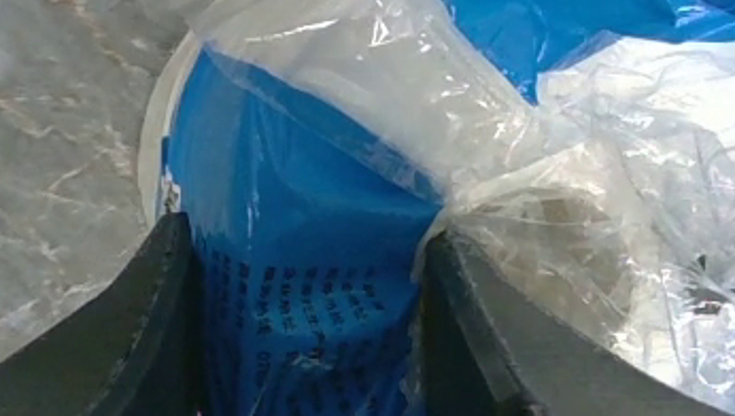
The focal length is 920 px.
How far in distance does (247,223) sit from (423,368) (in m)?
0.03

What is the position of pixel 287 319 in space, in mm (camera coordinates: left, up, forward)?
(11, -15, 126)

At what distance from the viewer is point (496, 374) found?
0.283 ft

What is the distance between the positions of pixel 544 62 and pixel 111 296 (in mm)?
75

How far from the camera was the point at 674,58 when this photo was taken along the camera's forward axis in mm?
148

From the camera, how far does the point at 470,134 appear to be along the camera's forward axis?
0.13 metres

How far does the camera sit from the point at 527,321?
0.10 metres

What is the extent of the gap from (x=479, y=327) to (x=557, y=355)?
0.01 m

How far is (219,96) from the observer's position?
5.24 inches

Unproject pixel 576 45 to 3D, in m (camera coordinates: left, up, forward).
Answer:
(-0.033, 0.026, 0.144)

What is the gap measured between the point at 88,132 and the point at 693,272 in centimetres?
13.5

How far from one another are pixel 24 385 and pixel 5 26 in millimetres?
134

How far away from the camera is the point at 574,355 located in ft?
0.30

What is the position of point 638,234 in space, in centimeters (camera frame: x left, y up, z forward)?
(-4.1, -0.4, 14.1)

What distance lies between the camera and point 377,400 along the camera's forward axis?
132mm

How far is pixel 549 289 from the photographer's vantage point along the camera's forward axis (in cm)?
13.7

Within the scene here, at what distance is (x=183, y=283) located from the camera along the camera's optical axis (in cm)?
11.4

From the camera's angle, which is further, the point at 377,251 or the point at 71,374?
the point at 377,251

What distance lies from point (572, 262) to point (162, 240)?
0.06 metres
